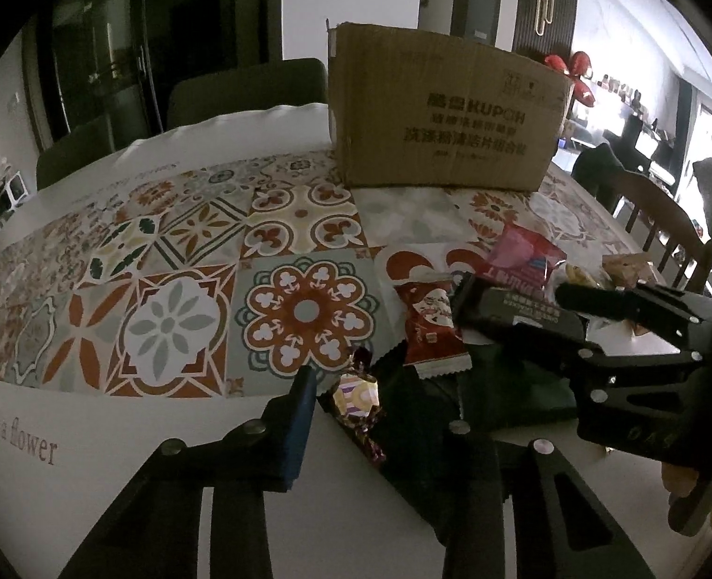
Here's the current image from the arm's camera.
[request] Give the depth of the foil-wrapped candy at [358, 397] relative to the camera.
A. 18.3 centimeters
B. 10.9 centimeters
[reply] B. 10.9 centimeters
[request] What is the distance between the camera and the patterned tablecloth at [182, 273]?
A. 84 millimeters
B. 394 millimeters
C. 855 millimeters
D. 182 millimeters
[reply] D. 182 millimeters
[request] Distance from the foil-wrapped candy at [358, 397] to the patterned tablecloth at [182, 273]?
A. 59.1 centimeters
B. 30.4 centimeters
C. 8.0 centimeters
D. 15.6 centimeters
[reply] D. 15.6 centimeters
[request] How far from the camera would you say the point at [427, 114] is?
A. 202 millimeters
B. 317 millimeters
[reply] A. 202 millimeters
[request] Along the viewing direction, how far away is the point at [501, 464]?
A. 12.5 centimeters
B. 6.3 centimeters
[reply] B. 6.3 centimeters
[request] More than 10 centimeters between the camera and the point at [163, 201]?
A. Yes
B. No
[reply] A. Yes
